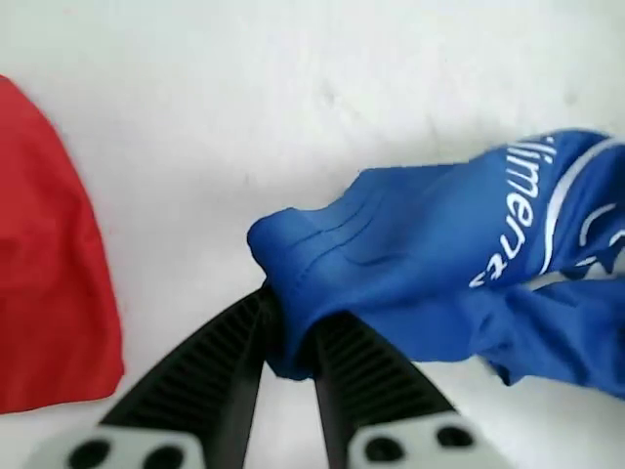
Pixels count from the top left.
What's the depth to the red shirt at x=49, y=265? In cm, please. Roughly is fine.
Approximately 25 centimetres.
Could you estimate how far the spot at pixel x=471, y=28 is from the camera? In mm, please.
The depth is 258 millimetres.
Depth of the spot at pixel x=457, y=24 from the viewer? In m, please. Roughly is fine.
I'd estimate 0.26 metres.
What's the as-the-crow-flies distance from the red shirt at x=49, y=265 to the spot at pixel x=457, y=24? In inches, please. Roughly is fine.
That's roughly 11 inches.
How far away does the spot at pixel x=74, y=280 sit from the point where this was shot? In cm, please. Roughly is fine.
Somewhere near 25 centimetres.
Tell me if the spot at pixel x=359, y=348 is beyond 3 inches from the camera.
Yes
